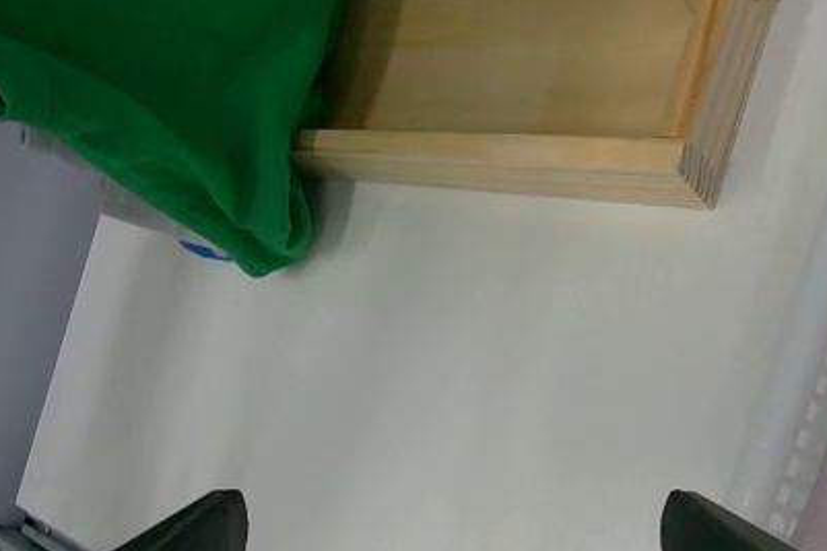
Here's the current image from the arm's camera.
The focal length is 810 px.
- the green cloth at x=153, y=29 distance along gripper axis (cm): 38.1
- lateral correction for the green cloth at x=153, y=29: left
